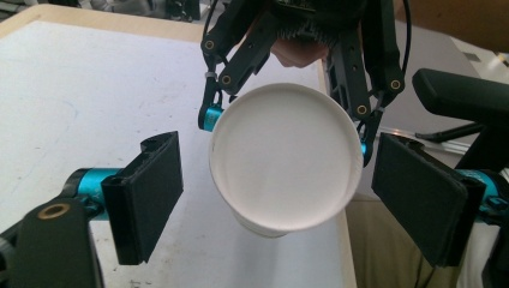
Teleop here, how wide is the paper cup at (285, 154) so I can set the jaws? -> 2.0 inches
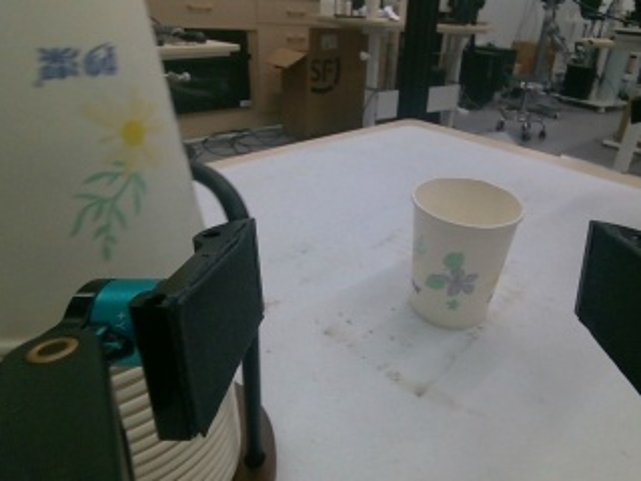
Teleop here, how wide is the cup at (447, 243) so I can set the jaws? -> 2.2 inches
